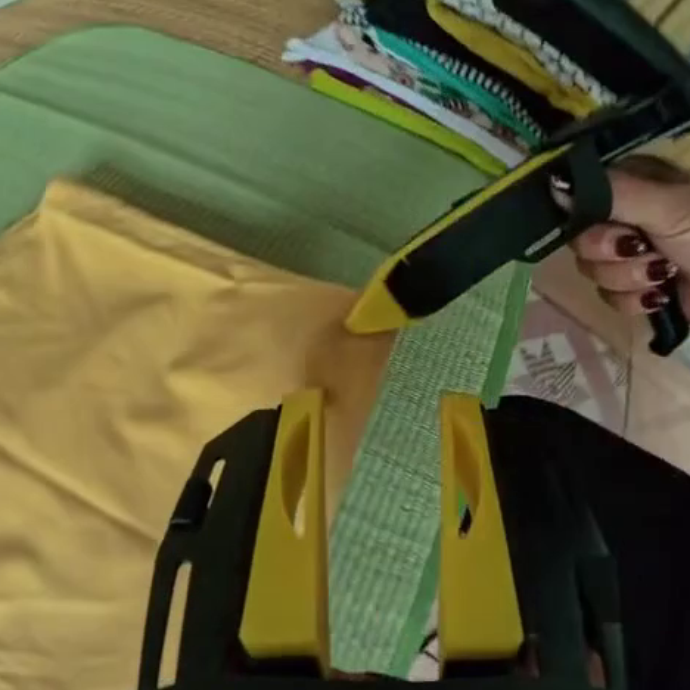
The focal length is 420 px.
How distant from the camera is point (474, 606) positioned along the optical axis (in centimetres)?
5.9

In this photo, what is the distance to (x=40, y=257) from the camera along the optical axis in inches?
8.33

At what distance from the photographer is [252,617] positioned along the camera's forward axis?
0.198ft

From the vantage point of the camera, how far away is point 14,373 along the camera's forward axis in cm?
18.2

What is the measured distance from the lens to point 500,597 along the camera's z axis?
6.0 cm

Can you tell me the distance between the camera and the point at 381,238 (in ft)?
0.996

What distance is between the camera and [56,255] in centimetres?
21.5

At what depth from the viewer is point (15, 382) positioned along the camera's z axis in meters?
0.182

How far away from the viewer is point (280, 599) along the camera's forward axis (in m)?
0.063
